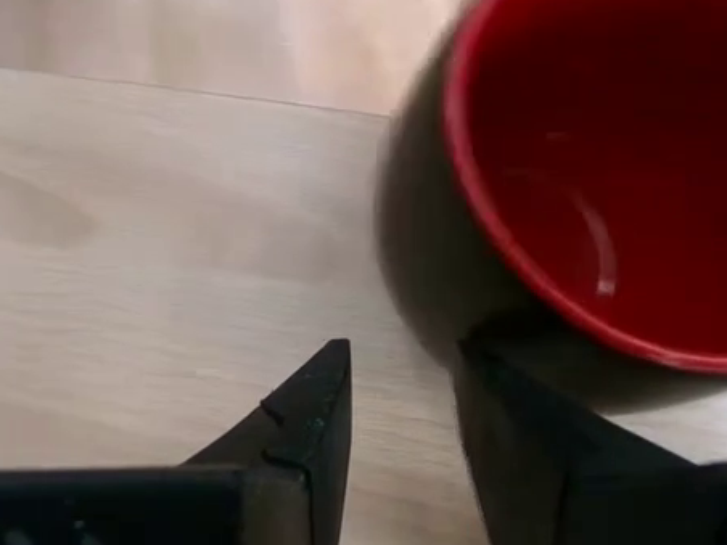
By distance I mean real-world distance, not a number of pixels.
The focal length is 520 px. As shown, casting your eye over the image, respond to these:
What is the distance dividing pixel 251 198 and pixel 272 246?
0.021m

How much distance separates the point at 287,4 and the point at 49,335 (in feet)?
0.651

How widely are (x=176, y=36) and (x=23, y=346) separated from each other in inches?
6.75

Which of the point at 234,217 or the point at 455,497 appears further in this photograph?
the point at 234,217

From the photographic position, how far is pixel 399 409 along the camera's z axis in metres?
0.185

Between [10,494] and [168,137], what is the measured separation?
0.633ft

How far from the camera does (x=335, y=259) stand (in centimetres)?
19.7

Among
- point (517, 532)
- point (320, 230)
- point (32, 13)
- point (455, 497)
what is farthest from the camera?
point (32, 13)

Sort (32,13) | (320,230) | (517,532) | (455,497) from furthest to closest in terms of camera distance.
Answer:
1. (32,13)
2. (320,230)
3. (455,497)
4. (517,532)

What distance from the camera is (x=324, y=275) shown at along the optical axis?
0.641ft

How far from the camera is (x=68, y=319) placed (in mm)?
191

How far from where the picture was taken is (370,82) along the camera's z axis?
0.859 ft

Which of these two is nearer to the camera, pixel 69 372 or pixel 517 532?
pixel 517 532

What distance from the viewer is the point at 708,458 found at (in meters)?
0.181

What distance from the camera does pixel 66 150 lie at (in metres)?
0.205

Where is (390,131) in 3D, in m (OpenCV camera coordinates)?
(0.011, -0.057, 0.209)

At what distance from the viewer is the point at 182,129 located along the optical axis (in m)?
0.207

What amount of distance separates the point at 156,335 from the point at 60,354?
36 mm

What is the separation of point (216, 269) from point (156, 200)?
0.037 m

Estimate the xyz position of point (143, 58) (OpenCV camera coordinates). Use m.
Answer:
(-0.113, -0.110, 0.265)

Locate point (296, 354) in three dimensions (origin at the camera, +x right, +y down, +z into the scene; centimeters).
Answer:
(-2.4, 3.0, 18.9)

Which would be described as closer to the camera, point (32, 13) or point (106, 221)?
point (106, 221)

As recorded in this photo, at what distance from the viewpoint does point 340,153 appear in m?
0.206
